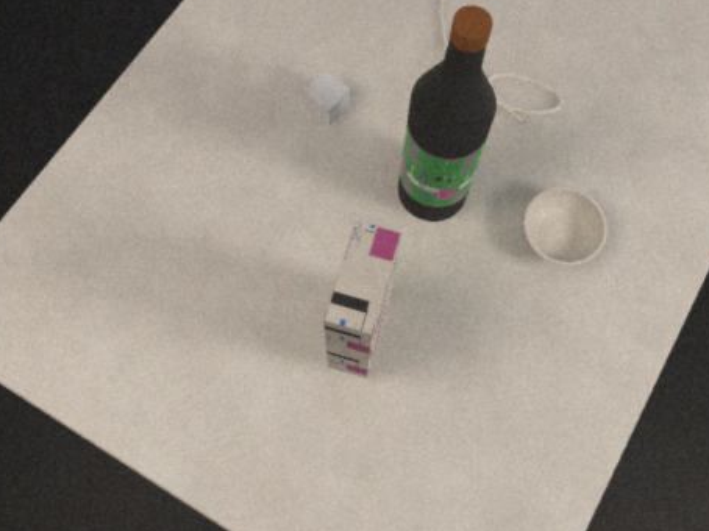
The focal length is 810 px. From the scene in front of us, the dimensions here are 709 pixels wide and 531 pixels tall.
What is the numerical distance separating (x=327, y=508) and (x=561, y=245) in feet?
1.182

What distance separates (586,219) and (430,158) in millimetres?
224

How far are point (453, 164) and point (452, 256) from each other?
145 millimetres

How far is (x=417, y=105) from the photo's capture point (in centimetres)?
69.3

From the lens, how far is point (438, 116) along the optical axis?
0.680 metres

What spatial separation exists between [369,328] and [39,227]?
0.416 meters

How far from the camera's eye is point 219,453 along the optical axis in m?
0.789

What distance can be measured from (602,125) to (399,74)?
0.781ft

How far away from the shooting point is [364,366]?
76.1cm

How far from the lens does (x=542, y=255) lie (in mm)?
828

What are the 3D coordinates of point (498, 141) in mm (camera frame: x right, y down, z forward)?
(162, -139, 901)

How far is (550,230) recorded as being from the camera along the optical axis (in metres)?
0.863

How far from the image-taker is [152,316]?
0.833m

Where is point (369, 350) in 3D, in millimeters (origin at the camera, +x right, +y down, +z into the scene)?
(13, 73, 697)

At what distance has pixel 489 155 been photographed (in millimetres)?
896

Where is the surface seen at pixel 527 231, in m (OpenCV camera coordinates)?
(0.179, -0.035, 0.836)

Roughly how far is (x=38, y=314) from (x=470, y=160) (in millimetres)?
459

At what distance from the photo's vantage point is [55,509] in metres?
1.537
